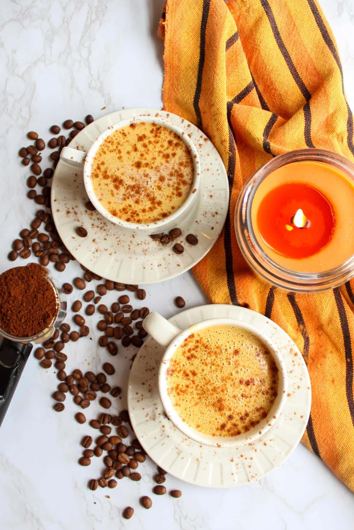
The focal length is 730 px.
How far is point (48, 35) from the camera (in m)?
0.68
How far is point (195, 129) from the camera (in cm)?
63.3
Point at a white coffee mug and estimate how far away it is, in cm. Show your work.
Location: (172, 343)
Endpoints: (146, 318), (268, 428)
Apparent span = sqrt((268 - 146)**2 + (428 - 318)**2) = 164 px
Real span ~ 12.9 cm
Distance = focal length * real span / apparent span = 730 * 12.9 / 164 = 57.4 cm
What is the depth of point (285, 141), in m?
0.64
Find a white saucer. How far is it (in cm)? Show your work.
Location: (207, 457)
Endpoints: (131, 422), (309, 401)
Apparent span = sqrt((309 - 131)**2 + (422 - 401)**2) = 179 px
Real span ~ 15.1 cm
Distance = focal length * real span / apparent span = 730 * 15.1 / 179 = 61.6 cm
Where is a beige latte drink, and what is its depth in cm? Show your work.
Location: (222, 380)
Endpoints: (183, 341), (260, 420)
Apparent span = sqrt((260 - 183)**2 + (420 - 341)**2) = 110 px
Real span ~ 8.9 cm
Distance = focal length * real span / apparent span = 730 * 8.9 / 110 = 59.1 cm
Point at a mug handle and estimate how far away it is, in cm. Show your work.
Location: (160, 328)
Endpoints: (146, 317), (173, 339)
Apparent span = sqrt((173 - 146)**2 + (339 - 317)**2) = 35 px
Real span ~ 2.7 cm
Distance = focal length * real span / apparent span = 730 * 2.7 / 35 = 56.3 cm
